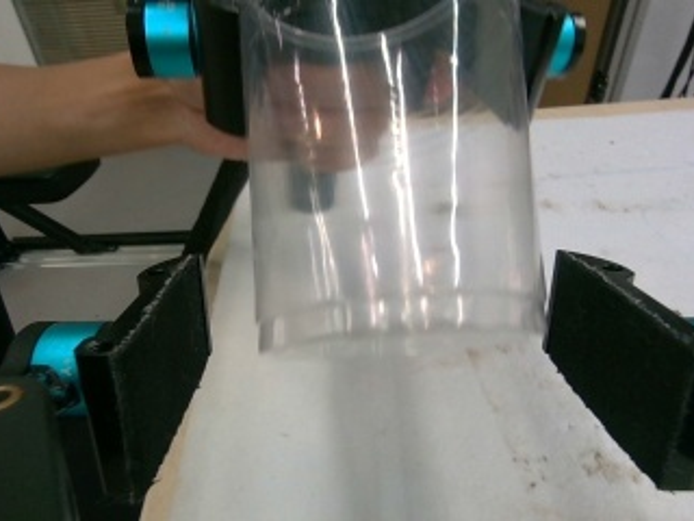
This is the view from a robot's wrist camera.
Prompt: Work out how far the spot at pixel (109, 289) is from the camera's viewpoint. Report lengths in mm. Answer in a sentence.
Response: Looking through the camera, the spot at pixel (109, 289) is about 1223mm away.

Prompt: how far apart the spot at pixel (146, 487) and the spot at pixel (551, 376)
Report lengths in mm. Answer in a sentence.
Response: The spot at pixel (146, 487) and the spot at pixel (551, 376) are 207mm apart.

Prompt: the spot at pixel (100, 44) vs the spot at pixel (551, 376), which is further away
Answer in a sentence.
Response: Between the spot at pixel (100, 44) and the spot at pixel (551, 376), the object deeper in the scene is the spot at pixel (100, 44).

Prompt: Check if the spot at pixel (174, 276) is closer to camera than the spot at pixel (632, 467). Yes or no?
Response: yes

